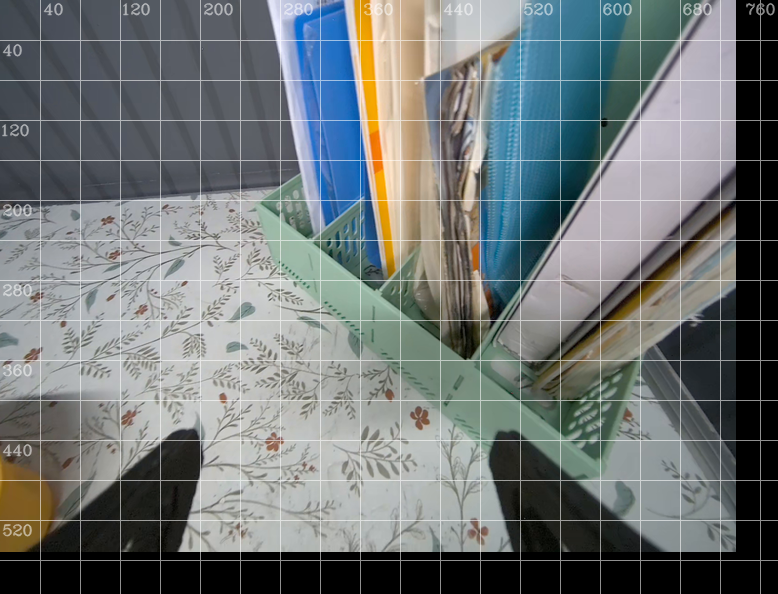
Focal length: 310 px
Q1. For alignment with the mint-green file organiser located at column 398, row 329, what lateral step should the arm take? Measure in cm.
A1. right: 3.7

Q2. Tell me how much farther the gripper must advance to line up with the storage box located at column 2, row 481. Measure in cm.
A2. 6.5

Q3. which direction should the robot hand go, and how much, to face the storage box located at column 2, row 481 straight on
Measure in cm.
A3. left: 24.0, then down: 12.8

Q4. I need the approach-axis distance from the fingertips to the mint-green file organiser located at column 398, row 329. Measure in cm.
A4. 14.4

